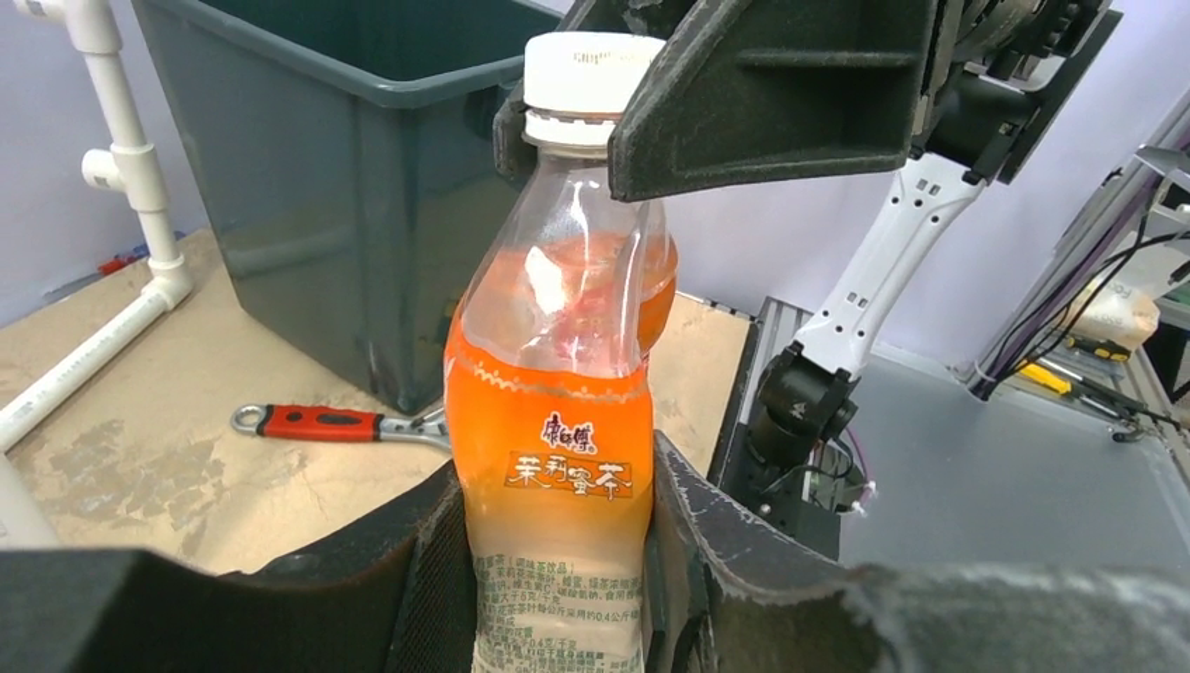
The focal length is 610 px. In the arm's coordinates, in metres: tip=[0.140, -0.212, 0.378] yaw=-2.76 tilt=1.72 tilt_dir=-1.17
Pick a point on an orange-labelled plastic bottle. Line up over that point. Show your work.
Orange-labelled plastic bottle: at (563, 309)
Where the gripper would land: (572, 439)
Error right in the image ~ -0.007 m
Error up in the image ~ -0.010 m, after correcting for the viewing angle (in raw pixels, the point is above the landing spot)
Image right, in the arm's axes = (cos(yaw), sin(yaw)) = (cos(-2.76), sin(-2.76)) = (-0.928, -0.372)
Image up, in the arm's axes = (-sin(yaw), cos(yaw)) = (0.372, -0.928)
Move = error right * image right + error up * image up = -0.007 * (-0.928, -0.372) + (-0.010) * (0.372, -0.928) = (0.003, 0.012) m
New position = tip + move = (0.140, -0.212) + (0.003, 0.012) = (0.143, -0.200) m
Length of the move = sqrt(0.003**2 + 0.012**2) = 0.012 m
Lined up already (within 0.02 m)? 0.012 < 0.02, so yes
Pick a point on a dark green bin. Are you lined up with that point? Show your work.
Dark green bin: at (336, 94)
Where the gripper would land: (572, 439)
Error right in the image ~ -0.158 m
Error up in the image ~ 0.295 m
Image right, in the arm's axes = (cos(yaw), sin(yaw)) = (cos(-2.76), sin(-2.76)) = (-0.928, -0.372)
Image up, in the arm's axes = (-sin(yaw), cos(yaw)) = (0.372, -0.928)
Move = error right * image right + error up * image up = -0.158 * (-0.928, -0.372) + 0.295 * (0.372, -0.928) = (0.256, -0.215) m
New position = tip + move = (0.140, -0.212) + (0.256, -0.215) = (0.396, -0.427) m
Length of the move = sqrt(0.256**2 + (-0.215)**2) = 0.334 m
Lined up (within 0.02 m)? 0.334 >= 0.02, so no
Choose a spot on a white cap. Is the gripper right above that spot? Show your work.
White cap: at (584, 66)
Where the gripper would land: (572, 439)
Error right in the image ~ -0.009 m
Error up in the image ~ 0.020 m
Image right, in the arm's axes = (cos(yaw), sin(yaw)) = (cos(-2.76), sin(-2.76)) = (-0.928, -0.372)
Image up, in the arm's axes = (-sin(yaw), cos(yaw)) = (0.372, -0.928)
Move = error right * image right + error up * image up = -0.009 * (-0.928, -0.372) + 0.020 * (0.372, -0.928) = (0.016, -0.015) m
New position = tip + move = (0.140, -0.212) + (0.016, -0.015) = (0.156, -0.227) m
Length of the move = sqrt(0.016**2 + (-0.015)**2) = 0.022 m
Lined up (within 0.02 m)? 0.022 >= 0.02, so no
